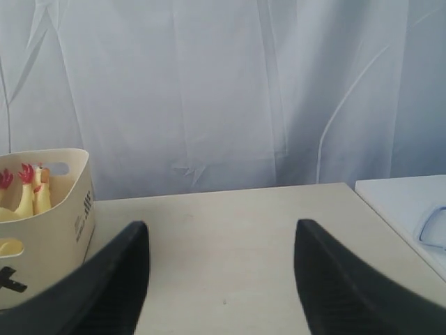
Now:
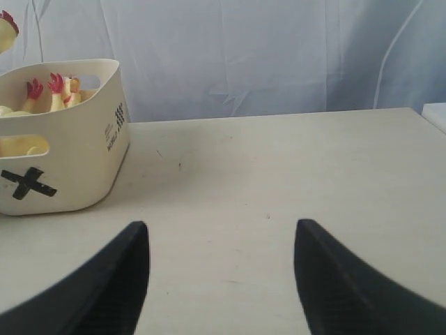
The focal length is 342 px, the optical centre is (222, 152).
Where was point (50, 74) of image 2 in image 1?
[21, 164]
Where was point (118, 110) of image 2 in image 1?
[86, 199]
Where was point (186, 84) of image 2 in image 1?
[149, 159]
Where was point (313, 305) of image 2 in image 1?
on the gripper
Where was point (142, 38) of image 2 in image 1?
[108, 120]
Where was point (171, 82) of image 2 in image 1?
[135, 158]
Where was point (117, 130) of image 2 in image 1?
[85, 218]
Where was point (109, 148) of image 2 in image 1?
[77, 239]
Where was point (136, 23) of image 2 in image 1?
[103, 108]
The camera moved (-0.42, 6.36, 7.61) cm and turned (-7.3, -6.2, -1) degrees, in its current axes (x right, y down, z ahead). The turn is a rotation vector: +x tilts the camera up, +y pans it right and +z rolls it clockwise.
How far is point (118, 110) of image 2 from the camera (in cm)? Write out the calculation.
Match in image 1: (86, 199)
Lens distortion: small
Corrected for the turn = (86, 199) rotated by (7.3, 6.2, 1) degrees = (128, 152)
Shift in y = 152 - 110 = 42 px
Pixels from centre = 152 - 152 = 0 px
Depth = (focal length × move down - pixels from centre × move ahead) / shift = (342 × 6.36 - 0 × 7.61) / 42 = (2175.12 - 0) / 42 = 2175.12 / 42 = 51.8 cm
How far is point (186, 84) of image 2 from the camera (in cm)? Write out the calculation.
Match in image 1: (149, 159)
Lens distortion: small
Corrected for the turn = (149, 159) rotated by (7.3, 6.2, 1) degrees = (187, 115)
Shift in y = 115 - 84 = 31 px
Pixels from centre = 115 - 152 = -37 px
Depth = (focal length × move down - pixels from centre × move ahead) / shift = (342 × 6.36 - (-37) × 7.61) / 31 = (2175.12 - (-281.57)) / 31 = 2456.69 / 31 = 79.2 cm
